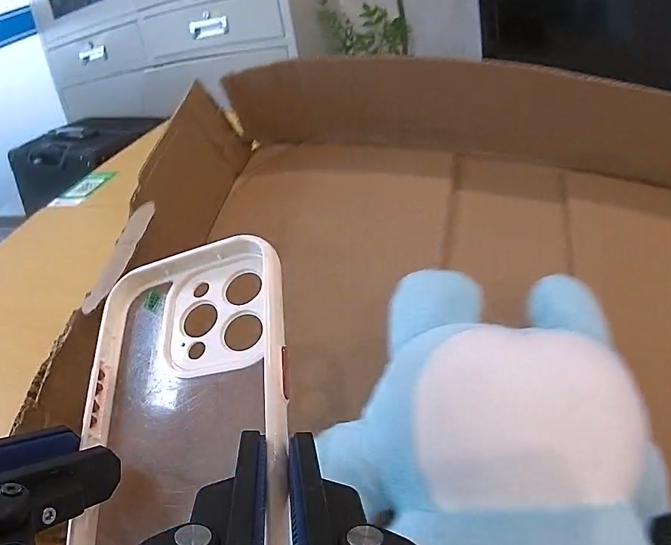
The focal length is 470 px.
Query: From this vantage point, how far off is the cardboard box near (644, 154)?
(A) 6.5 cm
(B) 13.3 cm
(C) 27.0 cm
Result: (C) 27.0 cm
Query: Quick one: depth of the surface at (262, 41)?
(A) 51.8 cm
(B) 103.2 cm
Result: (B) 103.2 cm
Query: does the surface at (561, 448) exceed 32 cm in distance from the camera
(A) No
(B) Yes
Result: (A) No
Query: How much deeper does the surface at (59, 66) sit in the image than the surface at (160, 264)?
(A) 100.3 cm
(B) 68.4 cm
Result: (A) 100.3 cm
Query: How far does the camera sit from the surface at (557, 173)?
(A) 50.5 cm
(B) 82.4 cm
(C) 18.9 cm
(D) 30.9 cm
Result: (D) 30.9 cm
